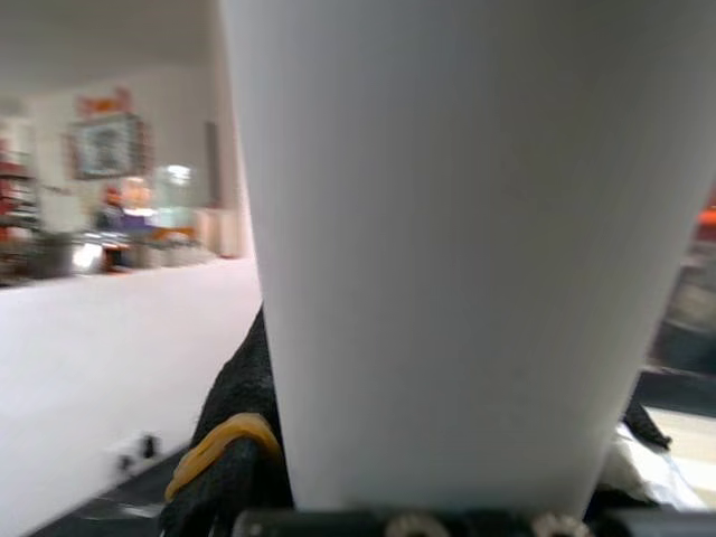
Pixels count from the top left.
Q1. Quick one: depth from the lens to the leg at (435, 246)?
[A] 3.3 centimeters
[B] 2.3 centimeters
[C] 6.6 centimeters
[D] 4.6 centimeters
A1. D

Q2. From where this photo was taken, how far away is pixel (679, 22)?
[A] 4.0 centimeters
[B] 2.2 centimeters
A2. A

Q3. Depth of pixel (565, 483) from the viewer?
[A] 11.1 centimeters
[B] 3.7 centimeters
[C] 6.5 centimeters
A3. C

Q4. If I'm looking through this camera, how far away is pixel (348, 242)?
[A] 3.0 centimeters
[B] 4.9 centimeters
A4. B

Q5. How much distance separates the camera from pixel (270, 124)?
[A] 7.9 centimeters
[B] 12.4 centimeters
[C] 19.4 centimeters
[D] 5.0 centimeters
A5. D

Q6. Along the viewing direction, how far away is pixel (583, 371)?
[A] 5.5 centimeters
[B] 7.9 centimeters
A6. A

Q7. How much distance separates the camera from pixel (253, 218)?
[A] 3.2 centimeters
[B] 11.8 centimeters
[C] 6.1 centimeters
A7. C

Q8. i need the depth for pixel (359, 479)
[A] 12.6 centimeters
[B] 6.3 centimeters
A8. B

